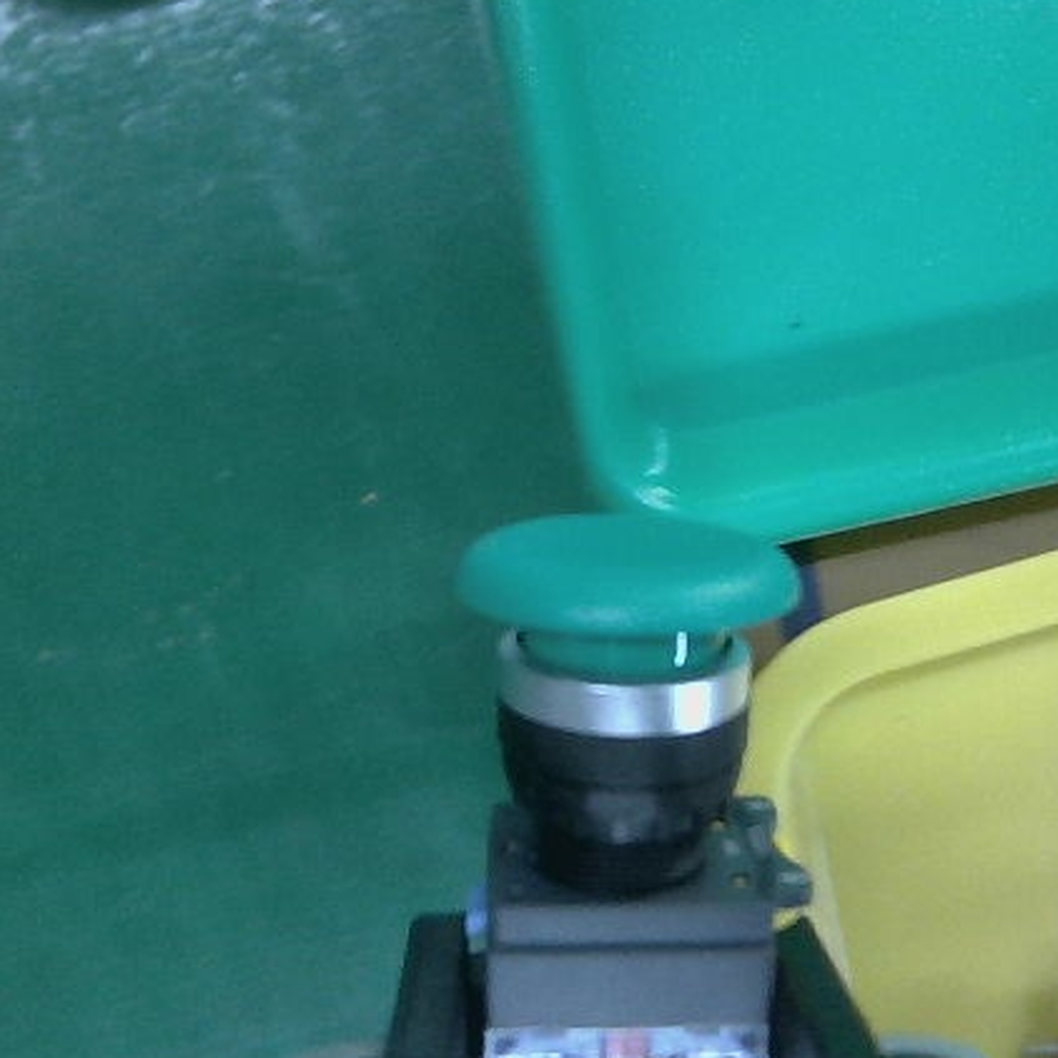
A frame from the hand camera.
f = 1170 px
the green-capped button at <610, 592> maximum length (inches): 1.5
the green-capped button at <610, 592> depth (inches): 5.0
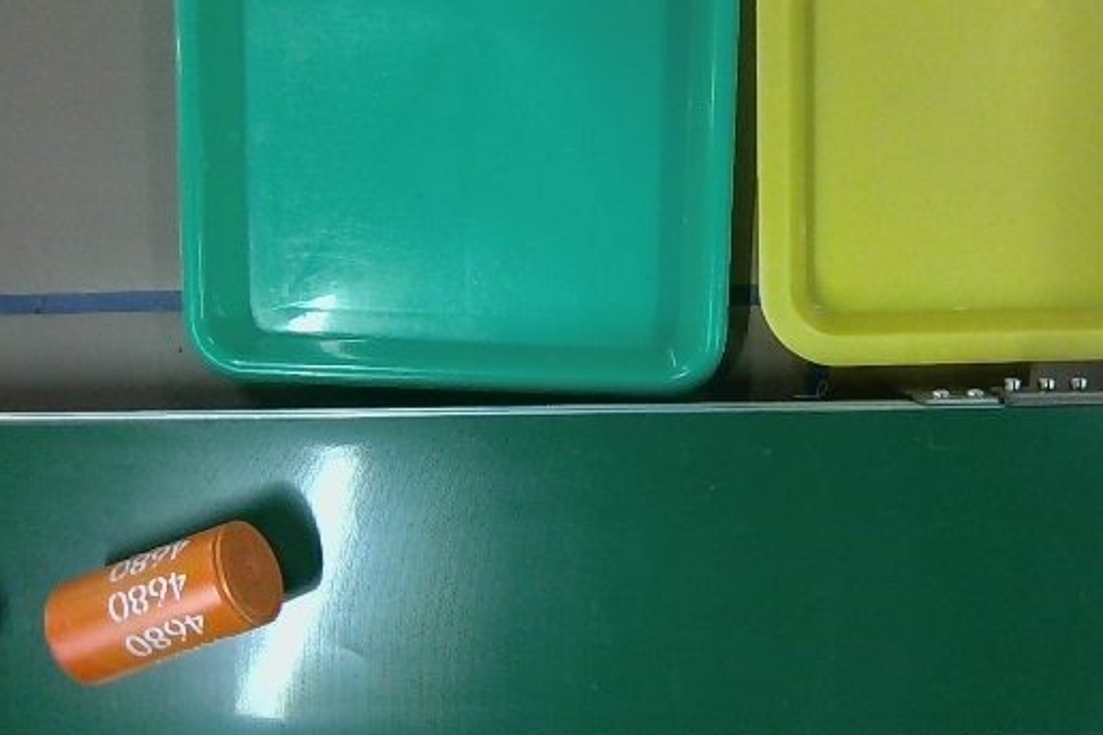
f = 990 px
the orange cylinder at <197, 590> maximum length (inches): 3.9
the orange cylinder at <197, 590> depth (inches): 16.0
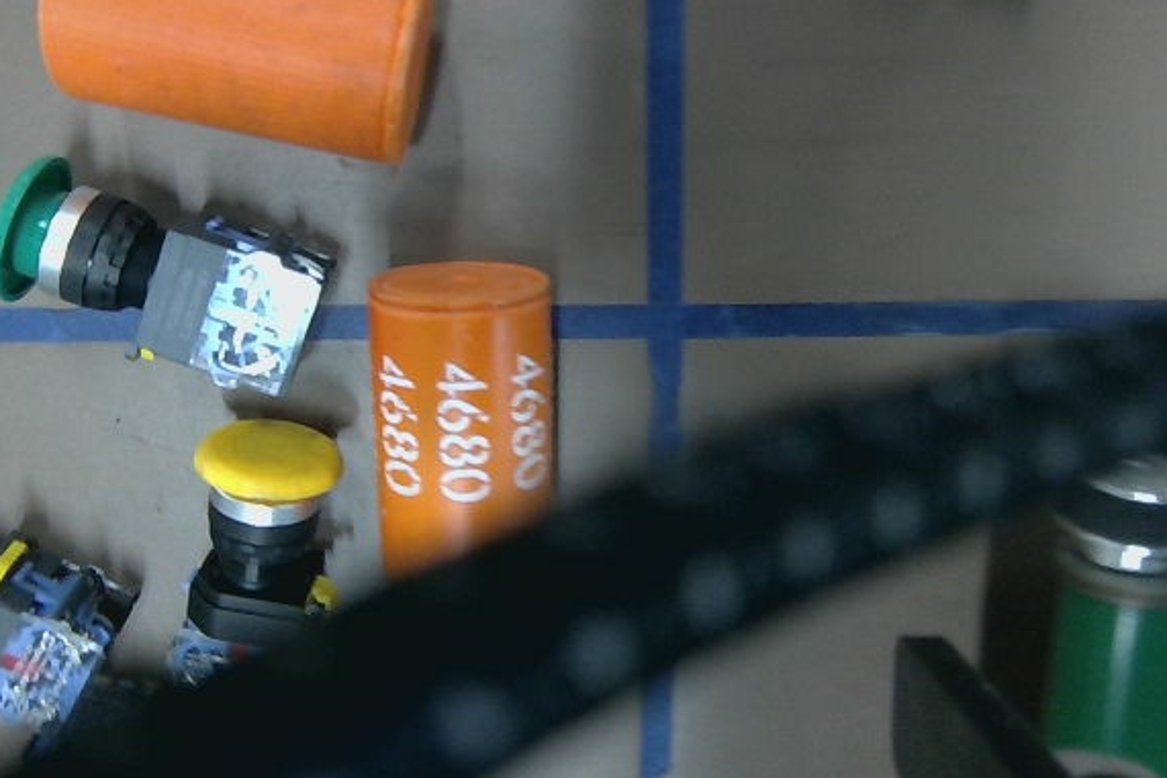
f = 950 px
the yellow-capped button at <252, 458> maximum length (inches): 1.5
the orange cylinder at <193, 23> depth (inches): 8.0
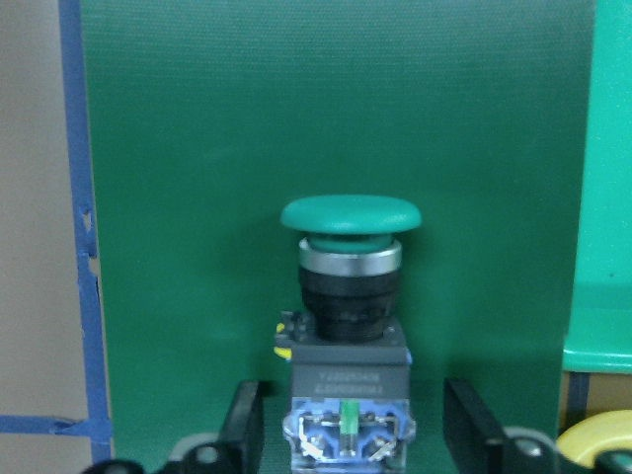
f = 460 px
the green-capped push-button switch at <341, 222> maximum length (inches): 1.6
the green-capped push-button switch at <341, 222> depth (inches): 4.9
